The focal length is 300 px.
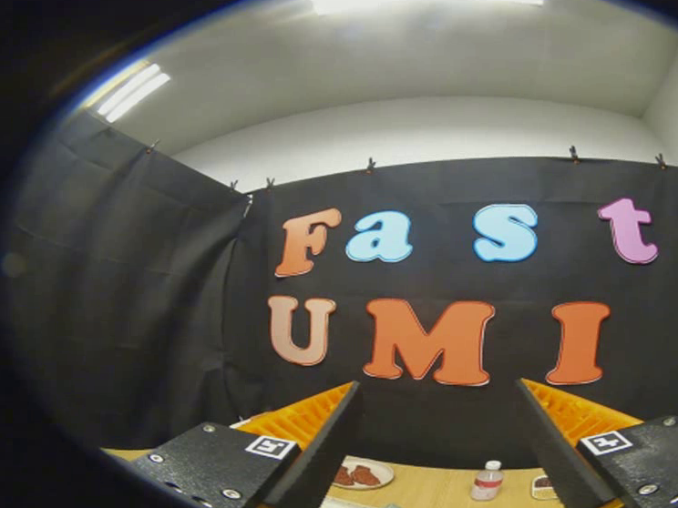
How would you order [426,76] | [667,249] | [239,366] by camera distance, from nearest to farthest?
[667,249]
[239,366]
[426,76]

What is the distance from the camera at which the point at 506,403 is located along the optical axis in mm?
540

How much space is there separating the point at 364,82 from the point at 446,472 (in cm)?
196.4

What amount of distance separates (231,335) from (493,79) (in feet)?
6.03

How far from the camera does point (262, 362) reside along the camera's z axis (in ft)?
3.15

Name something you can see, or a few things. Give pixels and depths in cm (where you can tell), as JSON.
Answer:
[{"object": "red label", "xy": [487, 483], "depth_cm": 37.6}, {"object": "small dish", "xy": [540, 487]}, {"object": "wooden table", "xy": [439, 502], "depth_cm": 41.0}]

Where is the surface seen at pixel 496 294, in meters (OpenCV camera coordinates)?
(0.379, 0.111, 0.647)

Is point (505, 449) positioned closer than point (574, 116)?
Yes

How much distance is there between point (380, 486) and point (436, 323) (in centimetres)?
51.6

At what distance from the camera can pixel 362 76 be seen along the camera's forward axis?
1390mm

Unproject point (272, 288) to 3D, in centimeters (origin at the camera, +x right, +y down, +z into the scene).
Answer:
(-23.5, 12.7, 101.1)

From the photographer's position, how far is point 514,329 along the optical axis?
0.60 meters

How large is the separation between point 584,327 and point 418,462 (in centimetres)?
60.2

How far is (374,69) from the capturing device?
4.353ft

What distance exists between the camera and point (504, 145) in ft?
3.66

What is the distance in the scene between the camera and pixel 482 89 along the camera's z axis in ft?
4.19

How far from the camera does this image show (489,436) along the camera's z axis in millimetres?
526

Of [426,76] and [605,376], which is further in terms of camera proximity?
[426,76]
